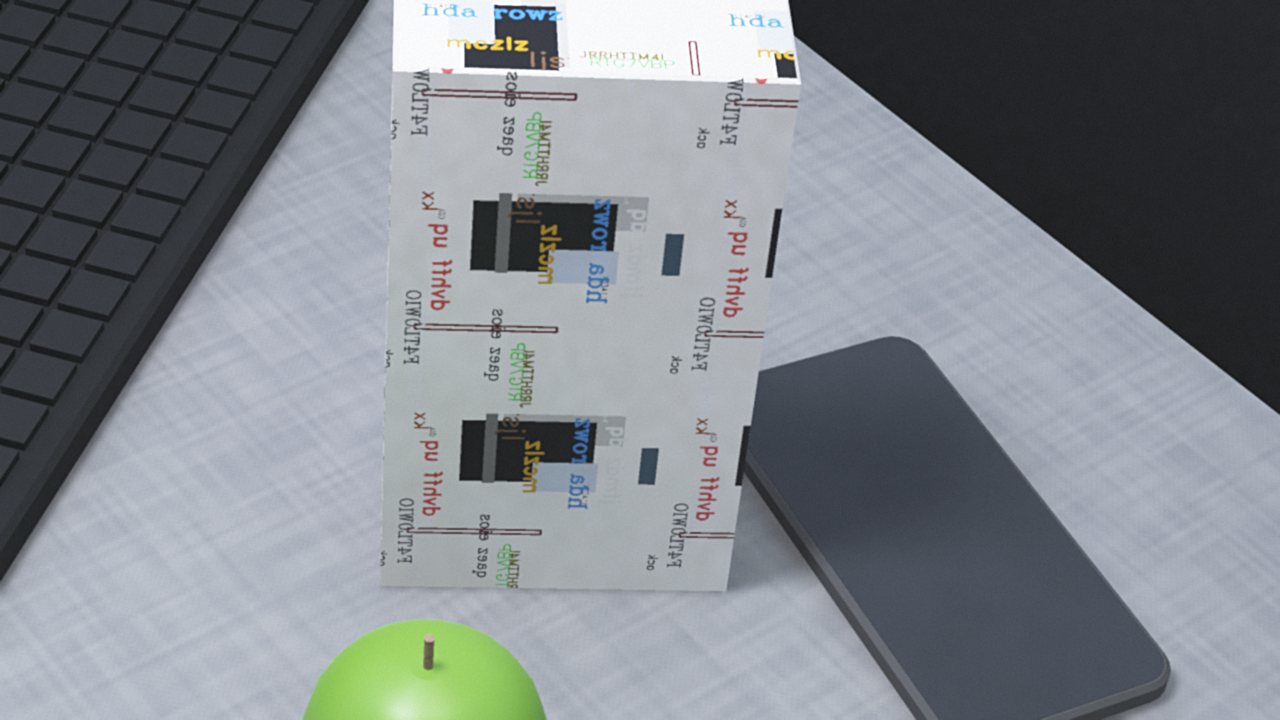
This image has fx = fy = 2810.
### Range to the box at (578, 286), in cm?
about 70.0 cm

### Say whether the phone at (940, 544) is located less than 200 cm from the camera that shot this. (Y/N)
Y

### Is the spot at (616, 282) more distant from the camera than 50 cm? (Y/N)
Y

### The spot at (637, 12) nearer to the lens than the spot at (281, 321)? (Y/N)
Y

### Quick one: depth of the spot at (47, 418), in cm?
about 78.9 cm

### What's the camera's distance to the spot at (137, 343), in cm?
about 82.1 cm

